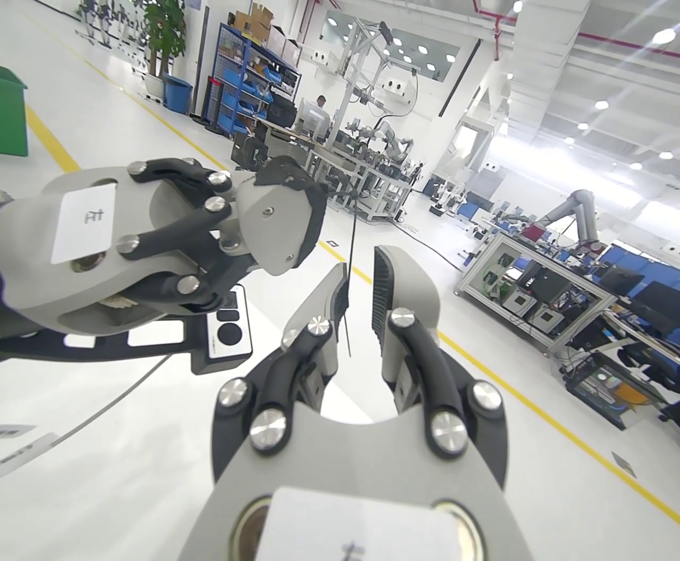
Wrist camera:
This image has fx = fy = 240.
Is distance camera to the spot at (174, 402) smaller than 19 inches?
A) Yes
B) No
A
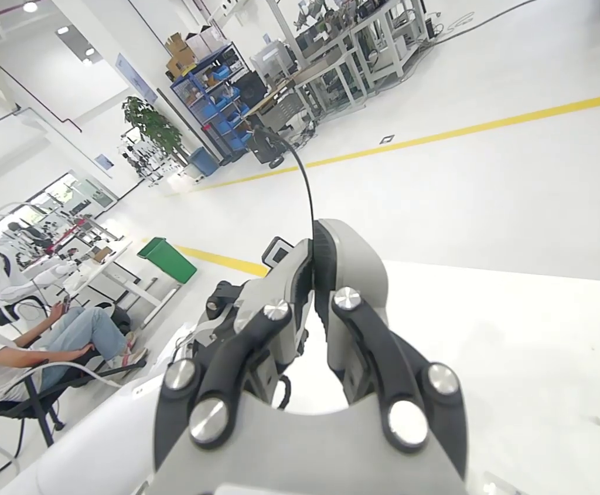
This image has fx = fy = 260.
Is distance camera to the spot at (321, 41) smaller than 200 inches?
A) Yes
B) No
A
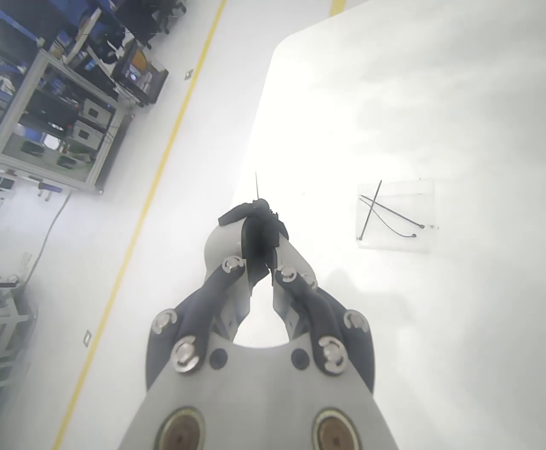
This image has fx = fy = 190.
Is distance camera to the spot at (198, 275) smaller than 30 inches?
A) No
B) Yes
A
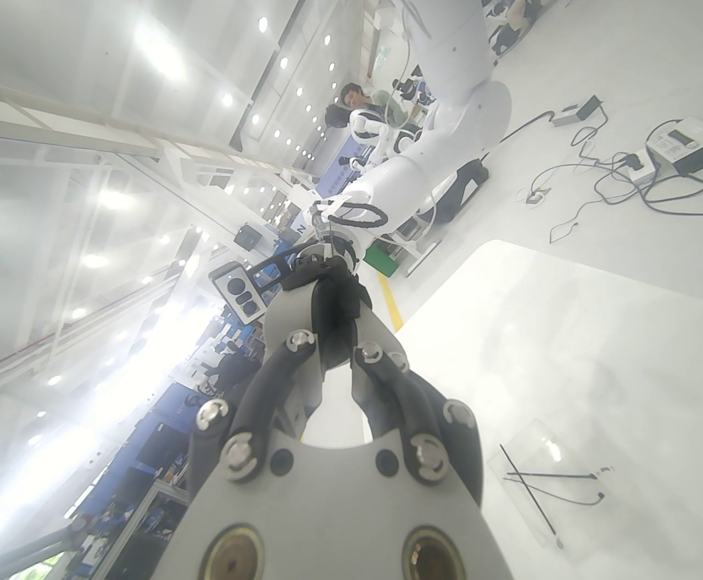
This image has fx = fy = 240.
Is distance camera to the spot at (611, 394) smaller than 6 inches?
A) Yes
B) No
B
